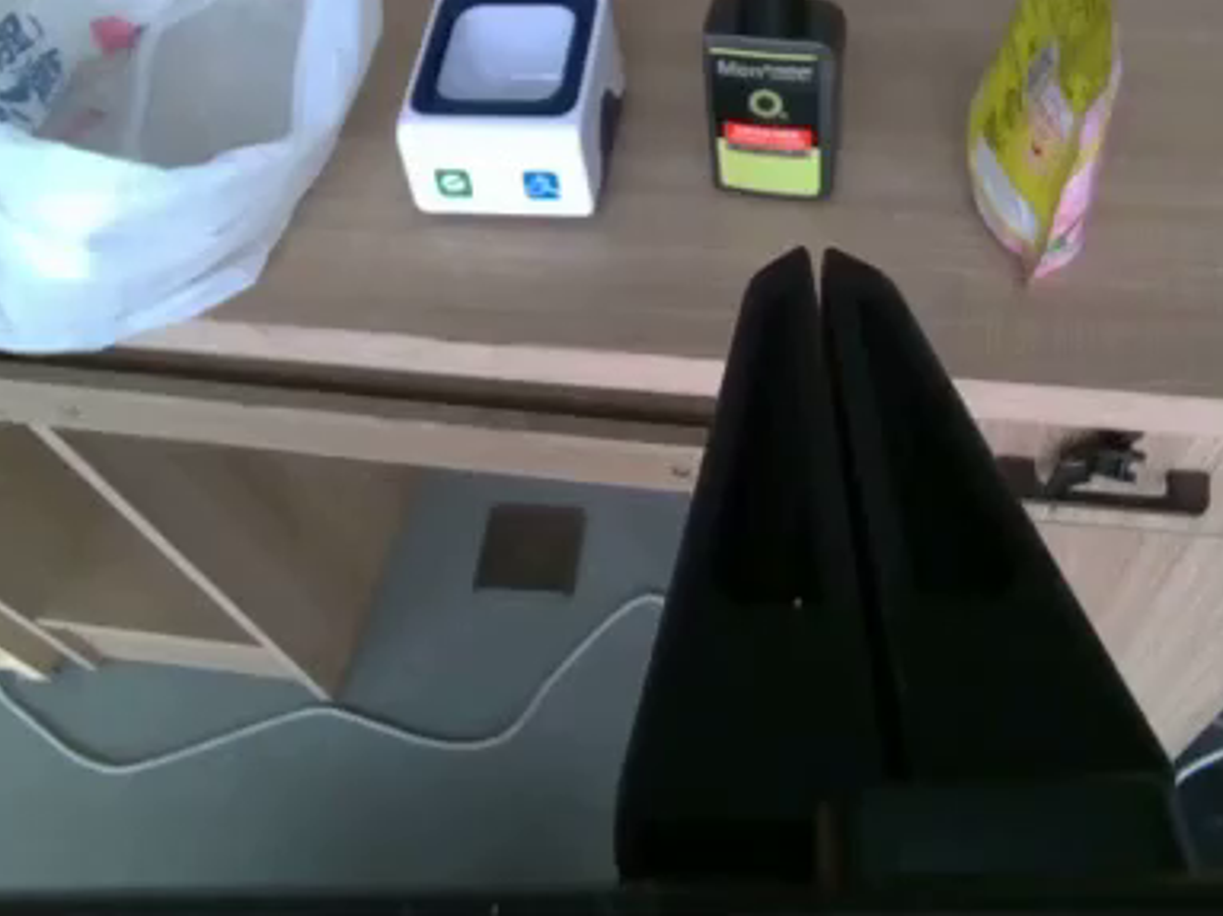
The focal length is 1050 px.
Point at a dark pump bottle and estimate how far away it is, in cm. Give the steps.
Position in the image: (774, 36)
Endpoints: (704, 63), (838, 63)
Size in the image = 838 − 704 = 134 px
Physical size ≈ 6.2 cm
Depth = focal length × physical size / size in the image = 1050 × 6.2 / 134 = 48.6 cm
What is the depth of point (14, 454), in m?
1.019
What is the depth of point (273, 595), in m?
1.017
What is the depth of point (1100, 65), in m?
0.427
